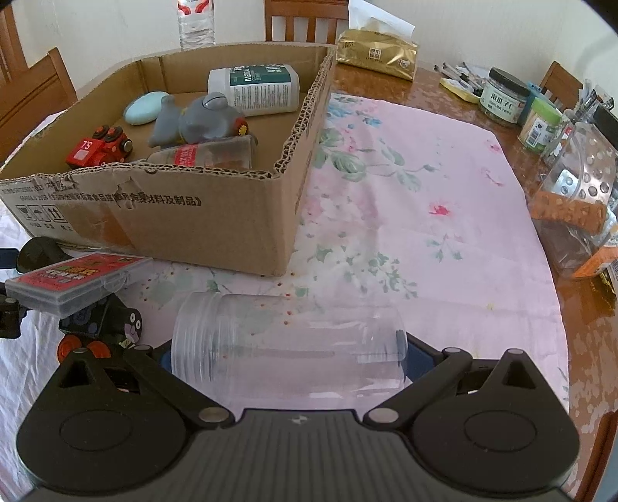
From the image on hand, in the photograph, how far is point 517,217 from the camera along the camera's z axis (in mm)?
207

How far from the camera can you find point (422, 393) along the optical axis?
0.209 ft

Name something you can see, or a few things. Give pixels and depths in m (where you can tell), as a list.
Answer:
- pink tablecloth (417, 216): 0.201 m
- cardboard box (216, 209): 0.120 m
- clear jar (288, 344)

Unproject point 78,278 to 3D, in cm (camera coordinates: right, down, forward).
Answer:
(-10.8, 0.6, 11.0)

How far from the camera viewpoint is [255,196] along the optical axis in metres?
0.111

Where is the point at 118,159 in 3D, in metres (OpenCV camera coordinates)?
(-0.153, -0.090, 0.198)

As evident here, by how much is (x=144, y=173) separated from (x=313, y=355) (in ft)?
0.345

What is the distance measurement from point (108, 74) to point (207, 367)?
2.357 ft

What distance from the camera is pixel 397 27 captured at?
293mm

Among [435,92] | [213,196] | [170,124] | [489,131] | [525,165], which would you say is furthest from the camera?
[435,92]

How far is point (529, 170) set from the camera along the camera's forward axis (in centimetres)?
25.8

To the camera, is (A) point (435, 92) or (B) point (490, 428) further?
(A) point (435, 92)

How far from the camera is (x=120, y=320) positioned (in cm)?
12.8

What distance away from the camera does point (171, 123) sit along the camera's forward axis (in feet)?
0.574

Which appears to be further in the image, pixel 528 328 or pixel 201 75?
pixel 201 75

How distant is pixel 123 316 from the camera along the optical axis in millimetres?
131

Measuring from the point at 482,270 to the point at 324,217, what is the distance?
122mm

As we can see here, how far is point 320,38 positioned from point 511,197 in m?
1.083
